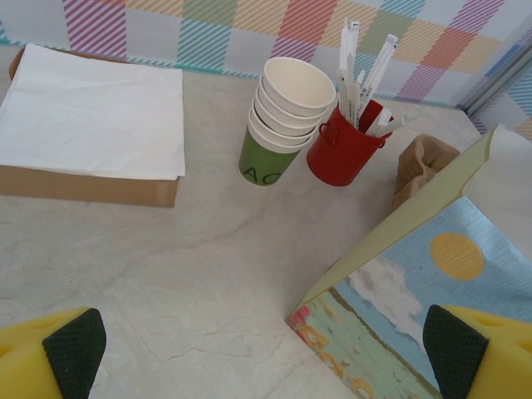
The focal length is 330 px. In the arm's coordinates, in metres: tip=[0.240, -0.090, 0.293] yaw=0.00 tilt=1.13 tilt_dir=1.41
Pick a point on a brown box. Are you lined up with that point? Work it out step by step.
Brown box: at (25, 182)
Where the gripper would land, going straight down: below the image
Error right in the image ≈ -0.189 m
Error up in the image ≈ 0.203 m
Image right, in the arm's axes = (cos(yaw), sin(yaw)) = (cos(0.00), sin(0.00)) = (1.000, 0.000)
Image up, in the arm's axes = (-sin(yaw), cos(yaw)) = (0.000, 1.000)
Move = error right * image right + error up * image up = -0.189 * (1.000, 0.000) + 0.203 * (0.000, 1.000) = (-0.189, 0.203) m
New position = tip + move = (0.240, -0.090) + (-0.189, 0.203) = (0.051, 0.113) m
Length of the move = sqrt((-0.189)^2 + 0.203^2) = 0.277 m
Lined up (within 0.02 m)? 0.277 >= 0.02, so no
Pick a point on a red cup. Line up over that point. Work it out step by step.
Red cup: at (341, 151)
Where the gripper would land, going straight down: below the image
Error right in the image ≈ 0.190 m
Error up in the image ≈ 0.321 m
Image right, in the arm's axes = (cos(yaw), sin(yaw)) = (cos(0.00), sin(0.00)) = (1.000, 0.000)
Image up, in the arm's axes = (-sin(yaw), cos(yaw)) = (0.000, 1.000)
Move = error right * image right + error up * image up = 0.190 * (1.000, 0.000) + 0.321 * (0.000, 1.000) = (0.190, 0.321) m
New position = tip + move = (0.240, -0.090) + (0.190, 0.321) = (0.430, 0.231) m
Length of the move = sqrt(0.190^2 + 0.321^2) = 0.373 m
Lined up before the move (within 0.02 m)? 0.373 >= 0.02, so no
